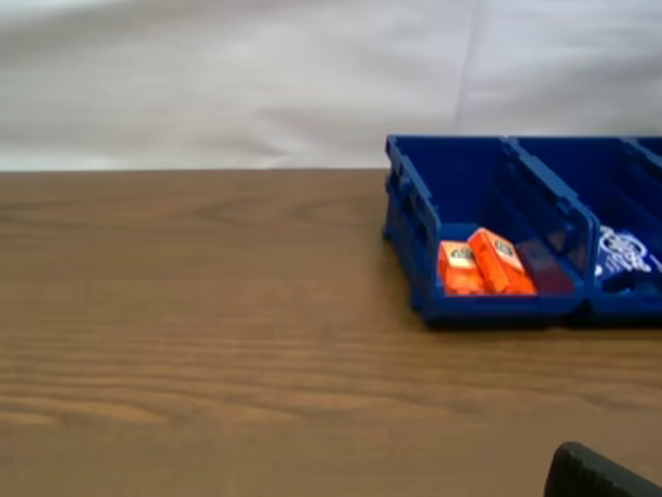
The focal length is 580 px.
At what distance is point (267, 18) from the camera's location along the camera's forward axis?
0.531 meters

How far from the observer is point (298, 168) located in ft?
2.014

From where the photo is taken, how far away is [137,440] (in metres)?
0.295

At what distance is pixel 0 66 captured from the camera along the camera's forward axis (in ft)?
1.703

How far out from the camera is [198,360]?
35.1 centimetres

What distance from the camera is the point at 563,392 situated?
356 mm

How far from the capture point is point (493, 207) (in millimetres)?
494

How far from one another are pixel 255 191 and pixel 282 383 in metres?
0.265

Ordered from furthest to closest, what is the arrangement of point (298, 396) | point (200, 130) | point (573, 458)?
1. point (200, 130)
2. point (298, 396)
3. point (573, 458)

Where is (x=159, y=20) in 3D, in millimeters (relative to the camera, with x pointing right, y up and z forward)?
(-159, 210, 519)

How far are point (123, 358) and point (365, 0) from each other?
1.255ft

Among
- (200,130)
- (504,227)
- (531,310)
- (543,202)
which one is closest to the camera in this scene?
(531,310)

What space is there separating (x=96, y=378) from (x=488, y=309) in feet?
0.807

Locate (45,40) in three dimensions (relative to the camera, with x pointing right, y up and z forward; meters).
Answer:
(-0.267, 0.196, 0.513)

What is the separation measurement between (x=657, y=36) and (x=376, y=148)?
27.9 cm

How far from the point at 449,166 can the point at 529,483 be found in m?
0.268

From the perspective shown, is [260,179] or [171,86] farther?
[260,179]

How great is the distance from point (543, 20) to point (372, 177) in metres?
0.210

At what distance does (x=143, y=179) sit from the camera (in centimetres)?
57.4

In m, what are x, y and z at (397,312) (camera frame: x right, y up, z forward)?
(0.045, -0.045, 0.411)

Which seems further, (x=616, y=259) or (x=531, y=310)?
(x=616, y=259)

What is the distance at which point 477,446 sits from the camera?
12.41 inches

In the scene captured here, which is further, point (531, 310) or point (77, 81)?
point (77, 81)
